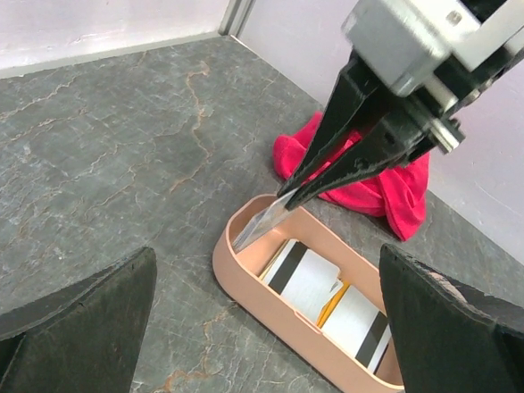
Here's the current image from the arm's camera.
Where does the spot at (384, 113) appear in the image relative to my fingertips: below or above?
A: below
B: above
B

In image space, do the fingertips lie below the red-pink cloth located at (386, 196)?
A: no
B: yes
B

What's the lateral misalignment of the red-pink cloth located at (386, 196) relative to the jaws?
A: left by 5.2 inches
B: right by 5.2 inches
B

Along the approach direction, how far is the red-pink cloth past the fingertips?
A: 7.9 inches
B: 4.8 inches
A

